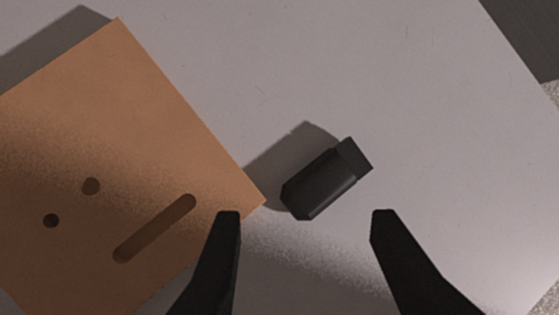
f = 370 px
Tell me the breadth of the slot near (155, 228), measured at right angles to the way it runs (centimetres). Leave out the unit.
1
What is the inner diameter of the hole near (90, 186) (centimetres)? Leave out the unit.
1
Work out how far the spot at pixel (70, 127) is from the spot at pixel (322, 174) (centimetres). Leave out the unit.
13
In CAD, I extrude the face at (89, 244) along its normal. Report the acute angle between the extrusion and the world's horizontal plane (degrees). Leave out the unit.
90
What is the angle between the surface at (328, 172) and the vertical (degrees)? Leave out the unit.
89
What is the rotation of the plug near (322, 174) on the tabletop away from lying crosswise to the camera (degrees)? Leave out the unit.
38
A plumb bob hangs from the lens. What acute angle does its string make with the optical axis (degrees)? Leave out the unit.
11
